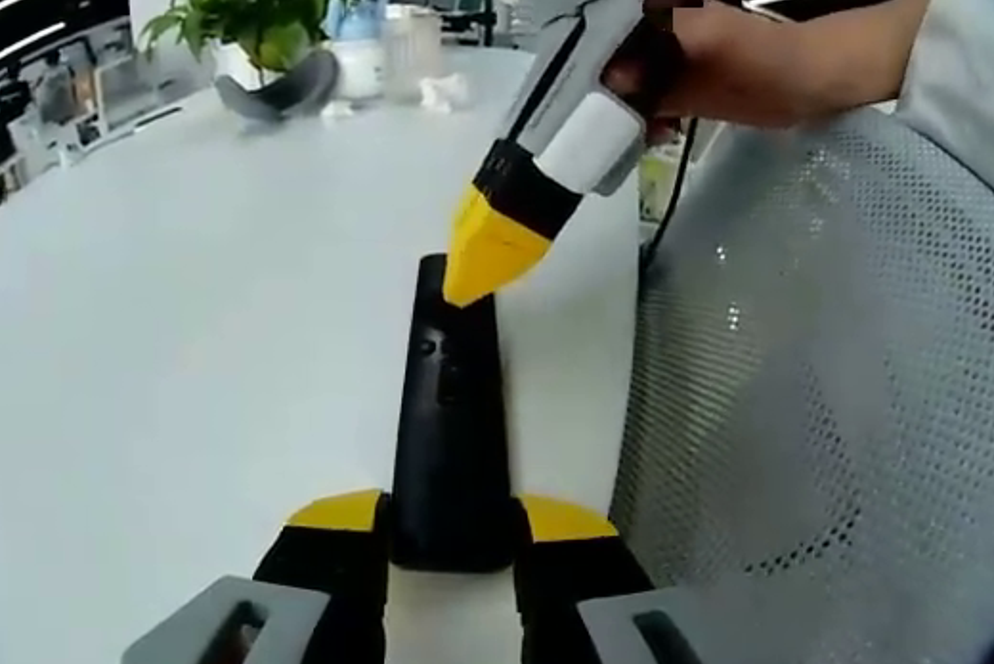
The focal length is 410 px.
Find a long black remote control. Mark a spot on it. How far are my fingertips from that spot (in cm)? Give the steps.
Where the fingertips would meet: at (449, 450), depth ≈ 12.4 cm
Long black remote control: at (446, 395), depth ≈ 14.2 cm
Ahead = object depth − fingertip depth = 14.2 − 12.4 = 1.8 cm
Right of the fingertips ≈ -0.1 cm
Down from the fingertips ≈ -1.5 cm
Distance = √(ahead² + right² + down²) = √(1.8² + (-0.1)² + (-1.5)²) = 2.3 cm
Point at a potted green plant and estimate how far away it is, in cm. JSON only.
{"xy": [274, 2], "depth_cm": 40.9}
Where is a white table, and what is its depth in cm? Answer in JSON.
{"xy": [169, 299], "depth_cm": 20.1}
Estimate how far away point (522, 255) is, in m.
0.14
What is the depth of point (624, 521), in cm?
12.5
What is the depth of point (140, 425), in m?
0.14
